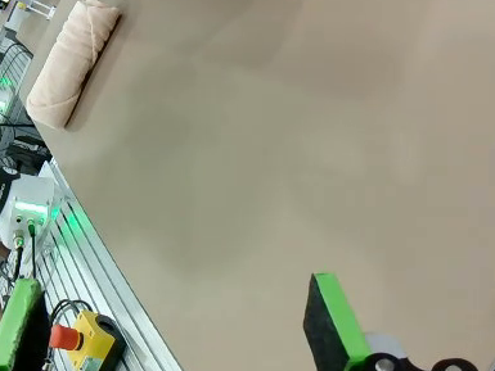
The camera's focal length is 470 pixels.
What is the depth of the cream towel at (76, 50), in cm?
75.3
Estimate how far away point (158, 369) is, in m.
0.60
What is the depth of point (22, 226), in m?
1.04
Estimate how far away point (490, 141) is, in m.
0.21
